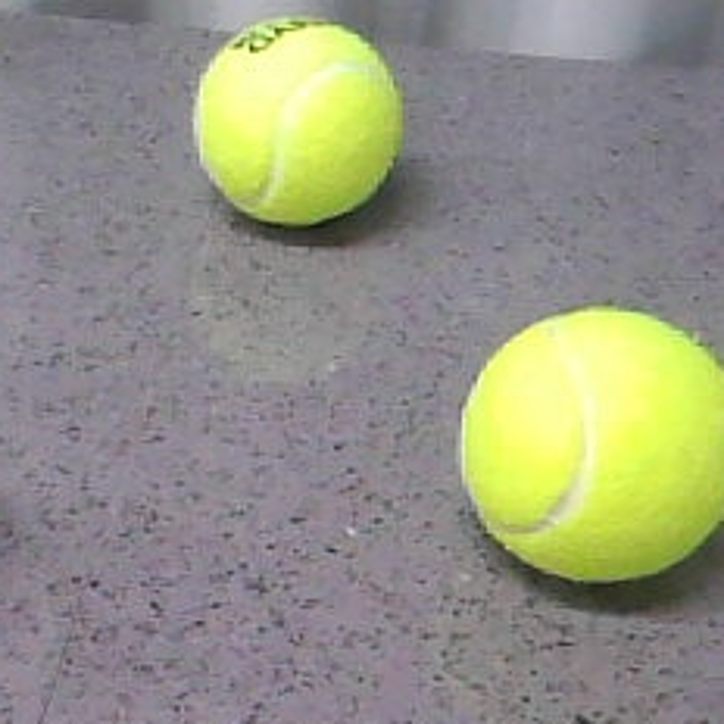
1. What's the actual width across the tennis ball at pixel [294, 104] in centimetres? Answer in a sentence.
I'd put it at 6.7 centimetres.
